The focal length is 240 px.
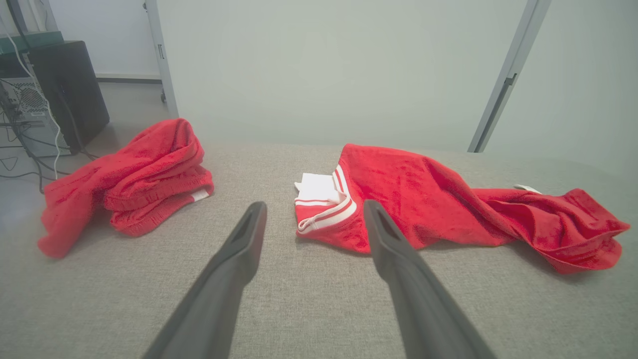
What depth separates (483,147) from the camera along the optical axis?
85.1 cm

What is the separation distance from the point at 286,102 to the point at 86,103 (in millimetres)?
1320

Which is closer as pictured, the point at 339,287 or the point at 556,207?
the point at 339,287

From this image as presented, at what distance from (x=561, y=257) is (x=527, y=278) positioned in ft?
0.133

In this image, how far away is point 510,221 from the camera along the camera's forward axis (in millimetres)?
266

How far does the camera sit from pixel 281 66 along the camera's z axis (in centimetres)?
68.5

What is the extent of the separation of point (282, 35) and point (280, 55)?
4.9cm

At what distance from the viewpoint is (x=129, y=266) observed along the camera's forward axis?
220mm

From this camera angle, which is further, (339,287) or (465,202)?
(465,202)

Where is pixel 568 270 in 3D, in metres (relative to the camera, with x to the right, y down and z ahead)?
(0.248, 0.078, 0.229)

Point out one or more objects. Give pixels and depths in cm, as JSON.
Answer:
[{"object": "wall", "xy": [324, 74], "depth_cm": 70.2}]

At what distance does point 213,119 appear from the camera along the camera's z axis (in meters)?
0.763

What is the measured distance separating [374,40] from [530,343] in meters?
0.712

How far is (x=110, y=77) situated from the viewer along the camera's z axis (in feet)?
8.183

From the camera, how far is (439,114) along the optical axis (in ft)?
2.556

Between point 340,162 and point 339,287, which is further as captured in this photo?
point 340,162

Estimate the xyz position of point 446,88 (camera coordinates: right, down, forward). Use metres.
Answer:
(0.391, -0.313, 0.734)

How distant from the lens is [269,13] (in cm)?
61.4
